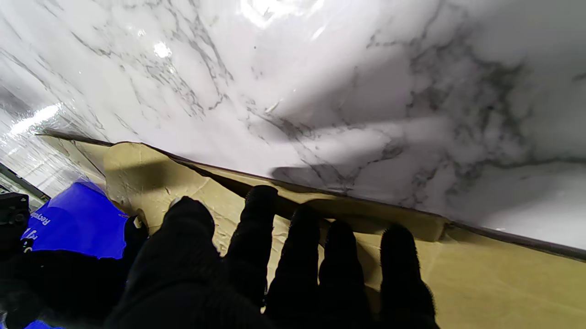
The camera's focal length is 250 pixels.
> Report the depth value at the spot at (377, 39). Don't use digits.
Eighty-three millimetres
> How far is the spot at (507, 88) to the spot at (153, 249)? Don't use digits.
One hundred eighteen millimetres
> Please determine whether the spot at (434, 262) is closer to the camera than the spot at (507, 88). Return a boolean.
False
> Give me the range from the camera to the spot at (100, 159). Don't use digits.
Two hundred eighty-five millimetres
